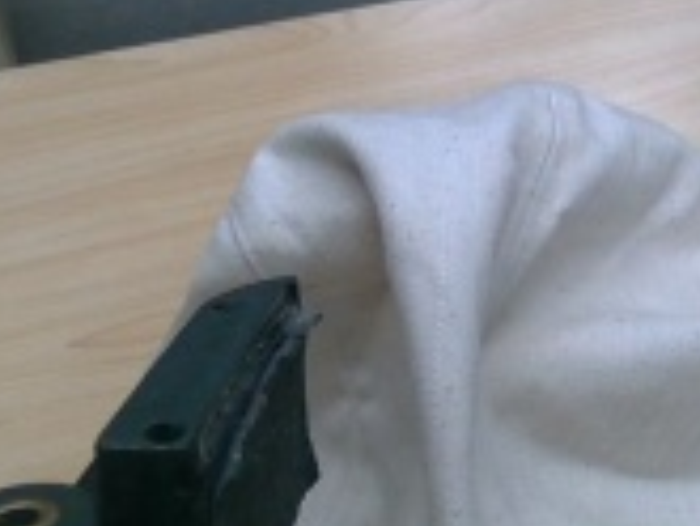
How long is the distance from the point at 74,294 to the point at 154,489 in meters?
0.274

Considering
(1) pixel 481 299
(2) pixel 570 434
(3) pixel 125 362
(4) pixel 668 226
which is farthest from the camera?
(3) pixel 125 362

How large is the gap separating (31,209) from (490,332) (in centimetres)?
23.7

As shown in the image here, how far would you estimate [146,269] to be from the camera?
341 mm

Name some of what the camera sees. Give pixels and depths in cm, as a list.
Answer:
- cap [549, 422]: 19.0 cm

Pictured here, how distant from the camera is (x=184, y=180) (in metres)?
0.379

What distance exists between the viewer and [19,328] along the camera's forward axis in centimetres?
32.3

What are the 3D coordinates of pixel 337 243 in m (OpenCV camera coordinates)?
(-0.002, -0.004, 0.194)

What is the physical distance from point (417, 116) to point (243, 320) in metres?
0.110

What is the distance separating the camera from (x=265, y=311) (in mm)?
94

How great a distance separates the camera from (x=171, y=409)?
7.6 cm

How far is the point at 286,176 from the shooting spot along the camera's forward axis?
0.666 ft

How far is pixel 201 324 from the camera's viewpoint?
9.2 centimetres

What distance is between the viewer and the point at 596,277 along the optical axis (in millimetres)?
210

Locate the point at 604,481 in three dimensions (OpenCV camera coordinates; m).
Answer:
(0.056, 0.048, 0.197)

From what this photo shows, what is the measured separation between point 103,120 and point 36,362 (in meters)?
0.137

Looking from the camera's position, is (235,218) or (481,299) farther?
(235,218)

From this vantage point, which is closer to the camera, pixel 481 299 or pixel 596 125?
pixel 481 299
